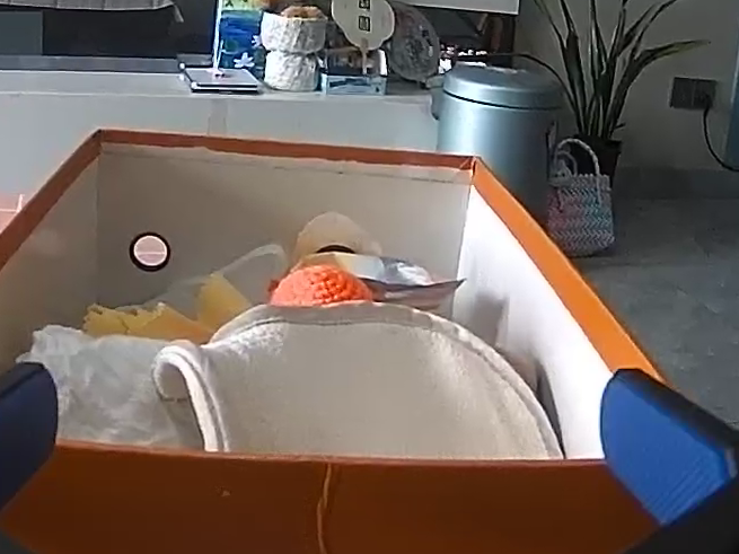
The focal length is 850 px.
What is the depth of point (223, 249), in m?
0.463
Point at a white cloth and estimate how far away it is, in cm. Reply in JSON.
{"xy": [354, 377], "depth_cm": 28.3}
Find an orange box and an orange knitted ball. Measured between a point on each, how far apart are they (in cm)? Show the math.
Orange box: pixel (129, 519), depth: about 17.5 cm
Orange knitted ball: pixel (317, 286), depth: about 32.3 cm
Offset across the image: about 5.2 cm
Depth offset = 32.3 - 17.5 = 14.8 cm
Distance = sqrt(offset across the image^2 + depth offset^2) = sqrt(5.2^2 + 14.8^2) = 15.7 cm
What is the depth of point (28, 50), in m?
1.783
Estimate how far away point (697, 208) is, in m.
2.192
